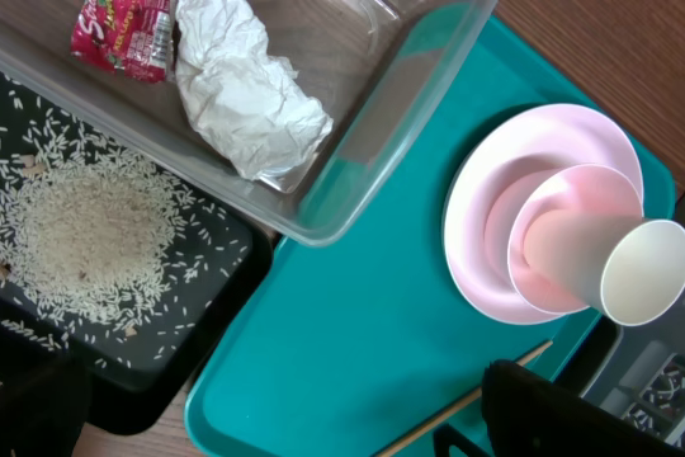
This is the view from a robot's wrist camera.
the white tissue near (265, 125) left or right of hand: left
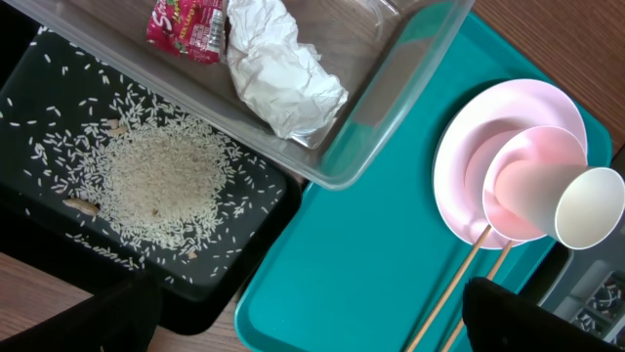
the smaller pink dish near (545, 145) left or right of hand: right
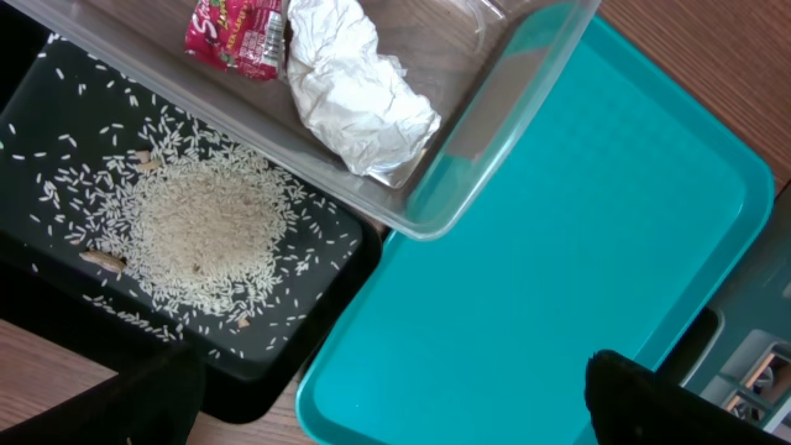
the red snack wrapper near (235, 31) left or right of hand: left
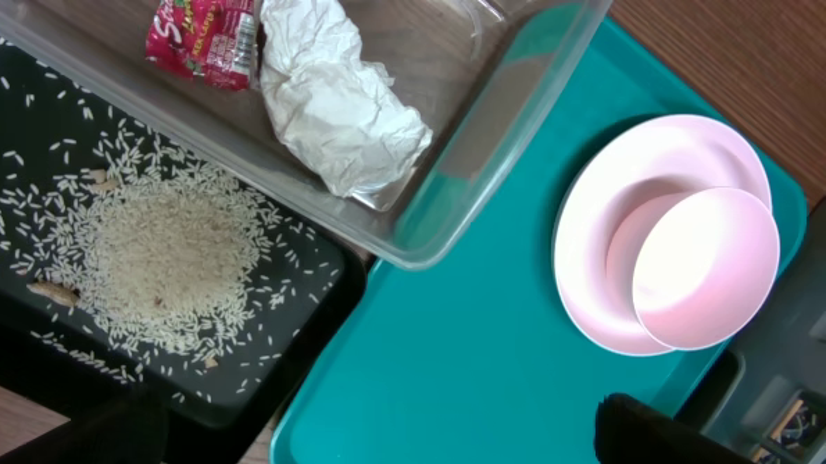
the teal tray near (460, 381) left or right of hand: right
